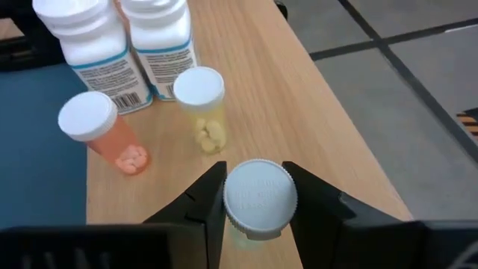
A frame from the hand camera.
Of the shelf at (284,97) and the orange bottle at (104,134), the one sitting further away is the shelf.
The distance between the lens and the yellowish bottle at (202,104) is 12.3 cm.
Measured from the camera, the white-capped bottle at (258,198) is 8.5 cm away.
The real-world width of the white-capped bottle at (258,198) is close to 2.6 cm.
